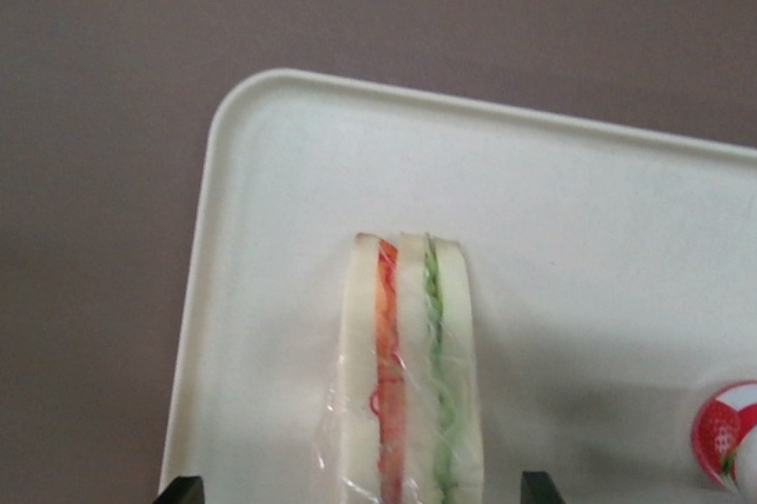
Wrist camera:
(1) displacement to the tray @ (x=651, y=267), fingertip origin, gripper axes
(Unit: centimeters) No need to be exact. Return JSON. Positive means right and down and forward.
Solution: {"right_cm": 12, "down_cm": -5, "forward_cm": 7}
